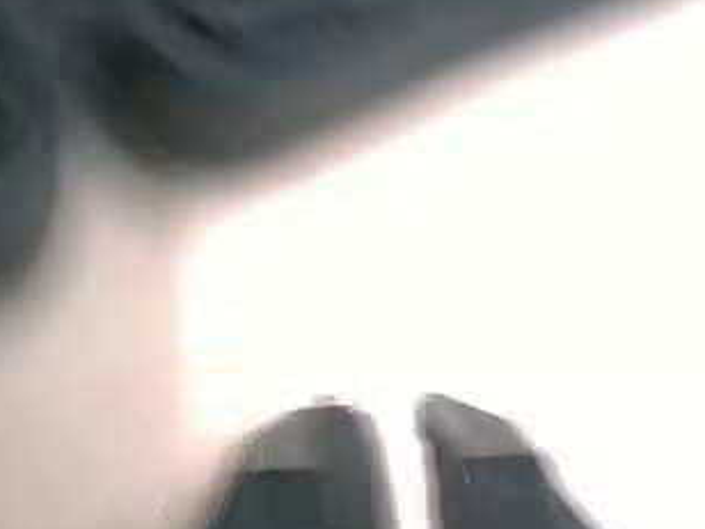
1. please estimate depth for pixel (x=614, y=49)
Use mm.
142
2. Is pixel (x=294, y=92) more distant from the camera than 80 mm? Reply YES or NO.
YES
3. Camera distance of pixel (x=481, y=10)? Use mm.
118
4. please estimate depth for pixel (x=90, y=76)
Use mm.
105
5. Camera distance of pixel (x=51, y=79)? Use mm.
101
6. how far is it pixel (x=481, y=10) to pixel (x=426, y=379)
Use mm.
48
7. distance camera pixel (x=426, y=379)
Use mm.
116
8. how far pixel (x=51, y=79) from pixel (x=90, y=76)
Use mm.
5
